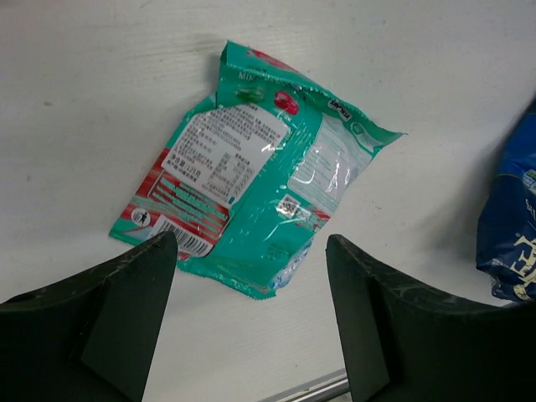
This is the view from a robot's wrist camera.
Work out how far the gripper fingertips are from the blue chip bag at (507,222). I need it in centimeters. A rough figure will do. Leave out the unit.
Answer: 23
